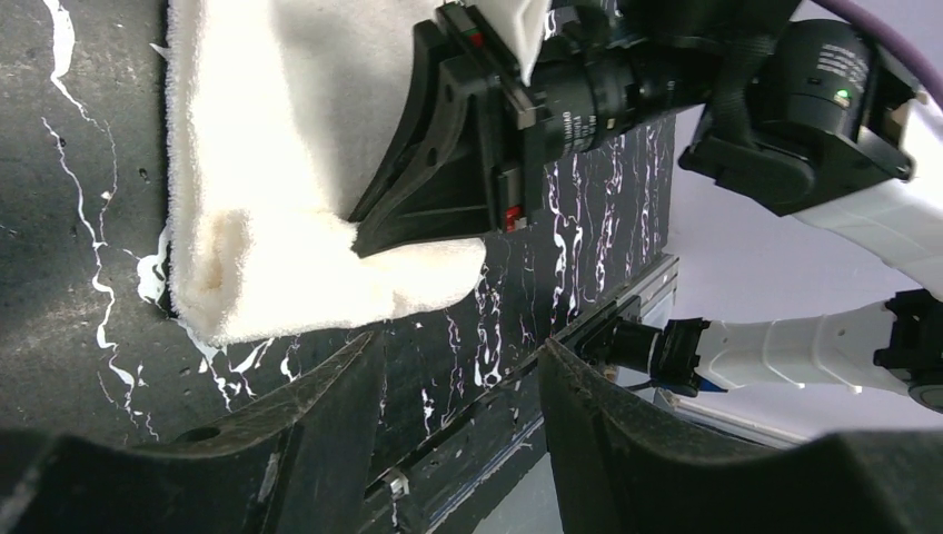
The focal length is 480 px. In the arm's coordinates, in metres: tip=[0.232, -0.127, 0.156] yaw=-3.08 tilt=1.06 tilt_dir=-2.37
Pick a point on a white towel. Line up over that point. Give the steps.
White towel: pixel (289, 69)
Spot straight below the gripper: (264, 276)
Offset right in the image: about 0.031 m
Offset up in the image: about 0.089 m
Image right, in the arm's axes = (cos(yaw), sin(yaw)) = (cos(-3.08), sin(-3.08)) = (-0.998, -0.062)
Image up, in the arm's axes = (-sin(yaw), cos(yaw)) = (0.062, -0.998)
Move = offset right * image right + offset up * image up = 0.031 * (-0.998, -0.062) + 0.089 * (0.062, -0.998) = (-0.025, -0.091) m
New position = tip + move = (0.232, -0.127) + (-0.025, -0.091) = (0.207, -0.218) m
Length of the move = sqrt((-0.025)^2 + (-0.091)^2) = 0.094 m
Lined up already (within 0.02 m)? 0.094 >= 0.02, so no
